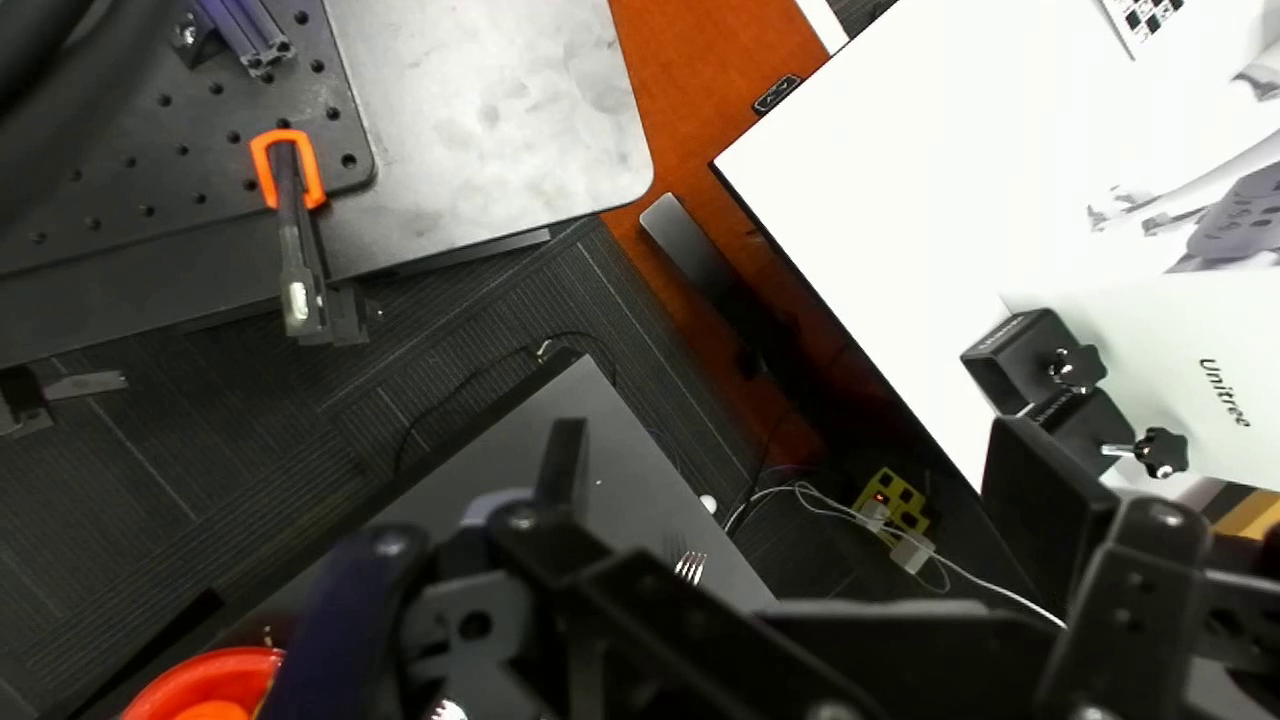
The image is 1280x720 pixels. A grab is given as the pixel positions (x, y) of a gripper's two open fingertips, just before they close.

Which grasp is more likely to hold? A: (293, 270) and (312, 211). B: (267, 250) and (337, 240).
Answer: B

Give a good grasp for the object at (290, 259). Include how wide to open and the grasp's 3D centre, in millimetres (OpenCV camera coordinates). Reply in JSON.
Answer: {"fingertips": [[269, 238], [334, 238]], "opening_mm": 41, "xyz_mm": [-231, -83, 494]}

